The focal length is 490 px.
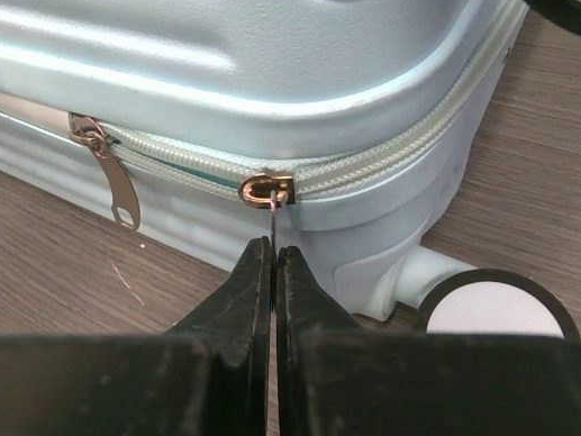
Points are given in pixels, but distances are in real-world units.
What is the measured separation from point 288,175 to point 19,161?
17.4cm

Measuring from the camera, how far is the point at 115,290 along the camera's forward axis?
26.3cm

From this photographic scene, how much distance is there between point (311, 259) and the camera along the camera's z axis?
6.60 inches

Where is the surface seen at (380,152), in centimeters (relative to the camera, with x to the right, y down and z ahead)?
(2.3, -1.7, 12.4)

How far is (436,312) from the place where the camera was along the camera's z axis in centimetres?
17.7

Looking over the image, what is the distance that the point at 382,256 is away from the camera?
17.3 centimetres

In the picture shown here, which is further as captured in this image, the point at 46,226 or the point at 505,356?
the point at 46,226

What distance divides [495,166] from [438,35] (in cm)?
16.7

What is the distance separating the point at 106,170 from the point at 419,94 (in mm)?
99

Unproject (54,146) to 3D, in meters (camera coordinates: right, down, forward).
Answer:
(-0.092, -0.028, 0.186)

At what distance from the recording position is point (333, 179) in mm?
126

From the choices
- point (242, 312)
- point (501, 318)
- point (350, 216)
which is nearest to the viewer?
point (242, 312)

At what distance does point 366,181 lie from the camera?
12.9cm

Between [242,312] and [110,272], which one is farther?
[110,272]

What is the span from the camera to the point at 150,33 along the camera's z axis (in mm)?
111

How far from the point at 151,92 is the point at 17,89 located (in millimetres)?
60

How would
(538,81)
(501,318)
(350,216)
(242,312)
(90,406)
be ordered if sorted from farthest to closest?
(538,81) > (501,318) > (350,216) > (242,312) > (90,406)

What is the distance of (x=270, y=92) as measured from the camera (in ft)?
0.357

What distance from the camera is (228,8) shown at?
9.5 centimetres

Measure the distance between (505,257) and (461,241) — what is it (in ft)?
0.070

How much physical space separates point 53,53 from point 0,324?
7.57 inches

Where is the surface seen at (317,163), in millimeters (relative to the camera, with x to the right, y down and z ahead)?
(7, -14, 124)

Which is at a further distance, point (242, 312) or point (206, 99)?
point (206, 99)
